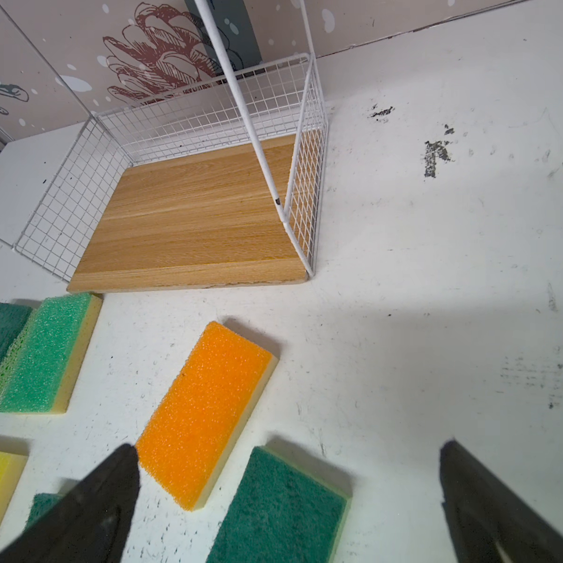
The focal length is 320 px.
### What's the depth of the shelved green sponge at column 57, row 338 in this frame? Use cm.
33.2 cm

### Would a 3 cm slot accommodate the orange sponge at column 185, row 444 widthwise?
Nope

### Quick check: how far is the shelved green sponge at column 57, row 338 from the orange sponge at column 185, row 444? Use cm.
19.7 cm

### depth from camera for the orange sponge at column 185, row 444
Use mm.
241 mm

